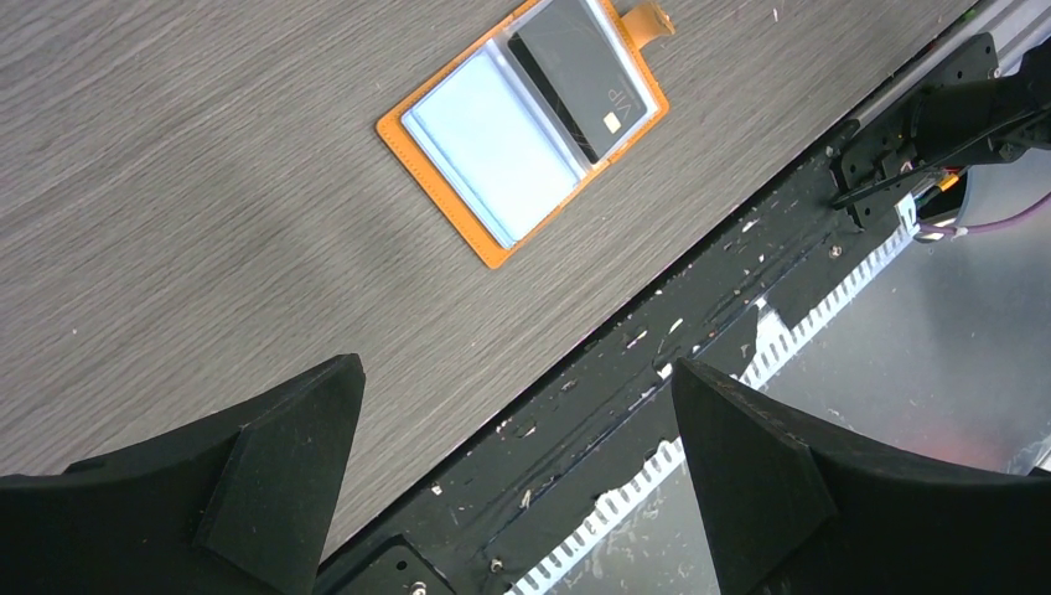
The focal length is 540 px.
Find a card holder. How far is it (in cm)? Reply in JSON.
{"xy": [508, 130], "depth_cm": 30.2}
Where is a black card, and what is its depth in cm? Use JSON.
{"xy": [559, 46], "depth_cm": 30.6}
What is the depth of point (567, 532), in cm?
37.3
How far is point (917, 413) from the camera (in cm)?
51.5
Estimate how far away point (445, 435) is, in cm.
32.8
